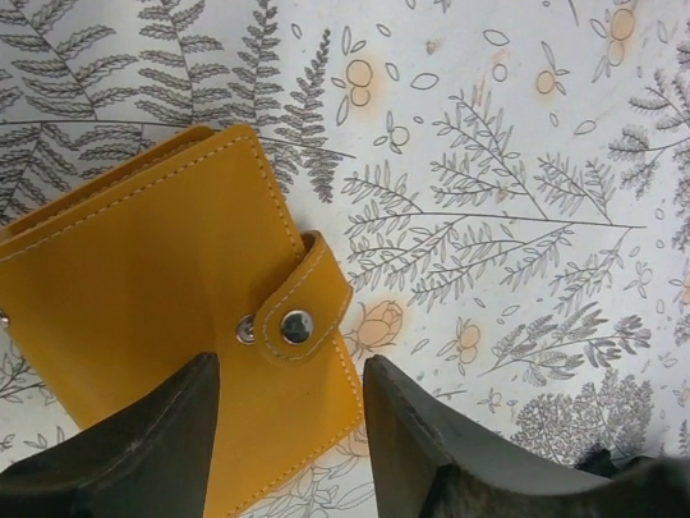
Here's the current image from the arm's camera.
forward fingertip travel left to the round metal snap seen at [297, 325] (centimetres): 1
